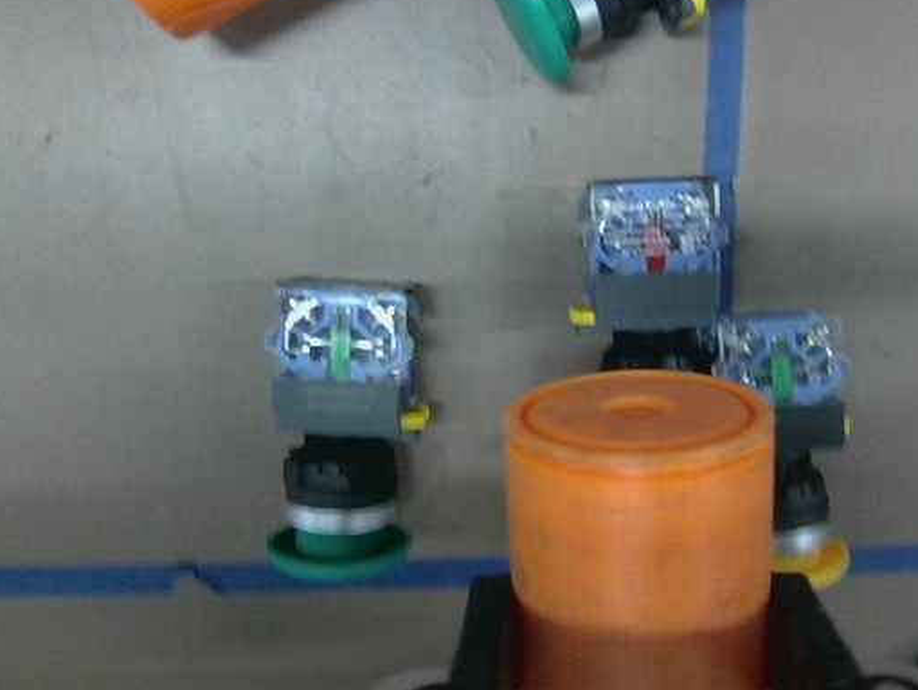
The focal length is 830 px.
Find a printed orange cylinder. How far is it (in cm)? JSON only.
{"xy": [641, 481], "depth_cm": 12.4}
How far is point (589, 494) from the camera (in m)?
0.13
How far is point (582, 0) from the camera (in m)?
0.20
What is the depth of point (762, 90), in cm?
23.7
